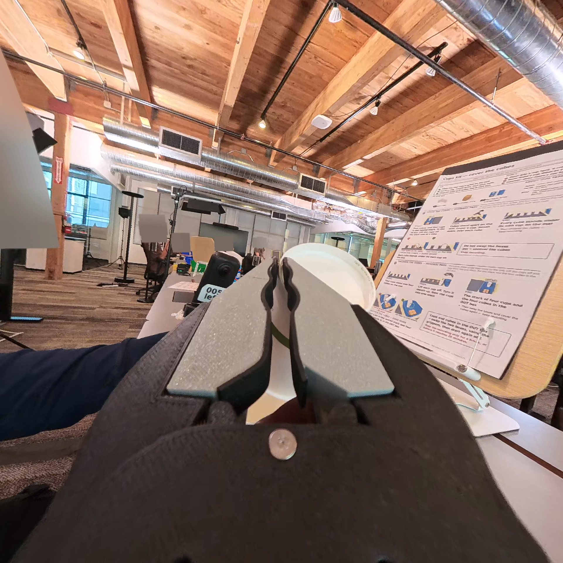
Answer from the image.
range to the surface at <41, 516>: 12.5 in
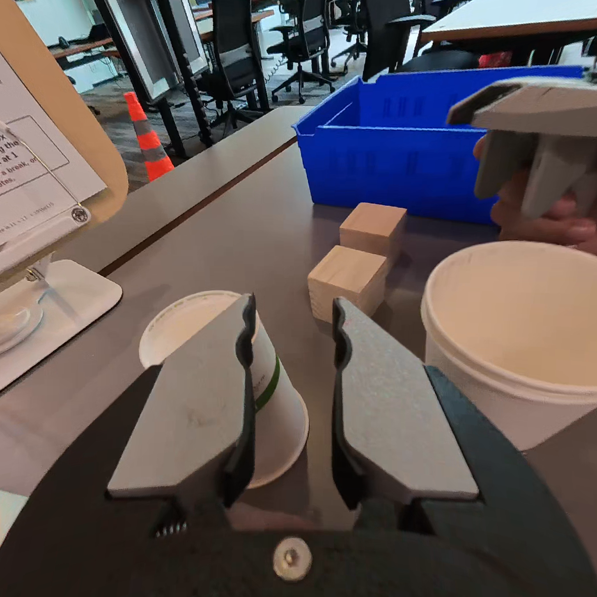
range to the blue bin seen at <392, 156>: 14.9 in
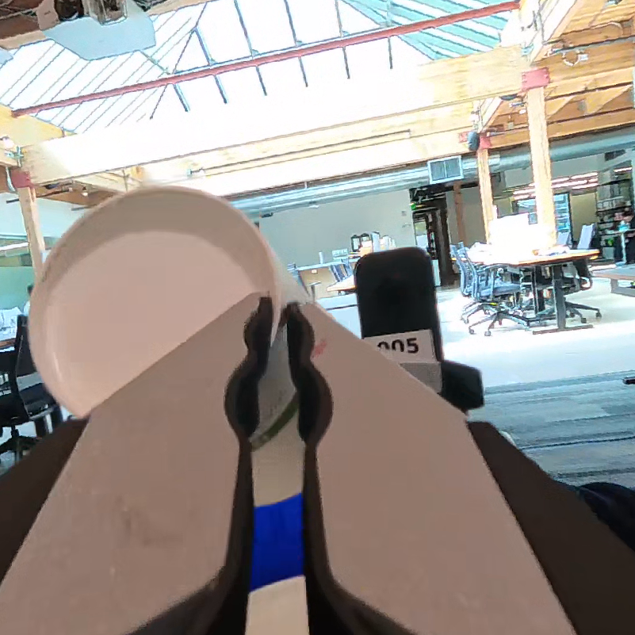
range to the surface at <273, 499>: 6.3 in
